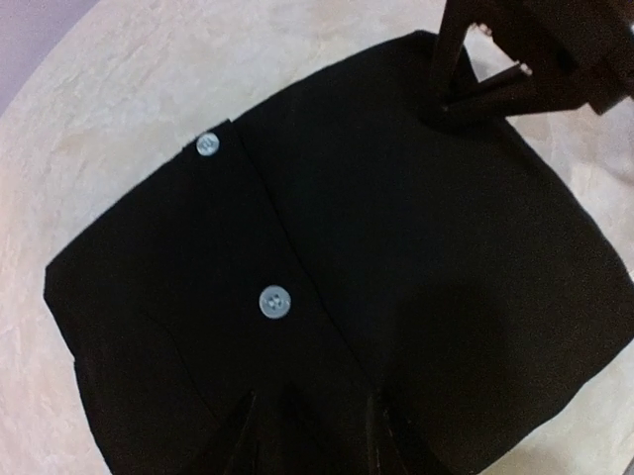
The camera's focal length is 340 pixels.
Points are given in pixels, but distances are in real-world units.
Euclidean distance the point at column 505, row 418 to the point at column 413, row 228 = 9.6 cm
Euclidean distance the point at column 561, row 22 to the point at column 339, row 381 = 15.7 cm
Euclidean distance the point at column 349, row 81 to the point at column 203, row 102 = 10.5 cm
